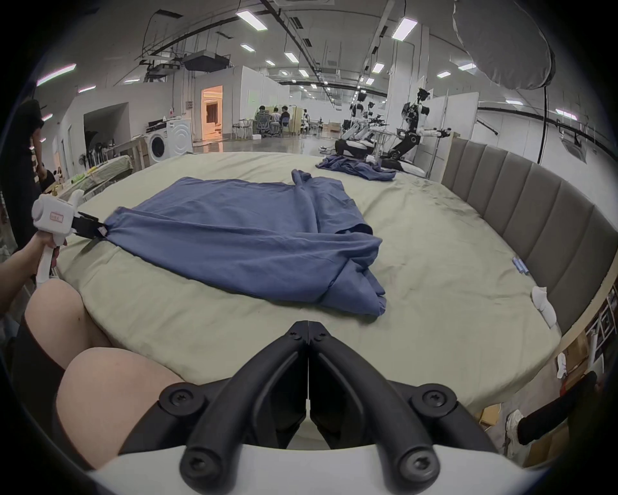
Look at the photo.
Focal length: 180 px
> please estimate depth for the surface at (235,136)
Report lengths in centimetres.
Approximately 572.5 cm.
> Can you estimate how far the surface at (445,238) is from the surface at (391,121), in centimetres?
Approximately 618.4 cm.
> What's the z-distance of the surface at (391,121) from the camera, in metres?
Approximately 4.541 m.
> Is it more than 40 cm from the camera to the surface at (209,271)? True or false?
False.
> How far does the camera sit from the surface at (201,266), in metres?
Approximately 0.238 m.
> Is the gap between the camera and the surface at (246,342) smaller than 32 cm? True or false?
True.
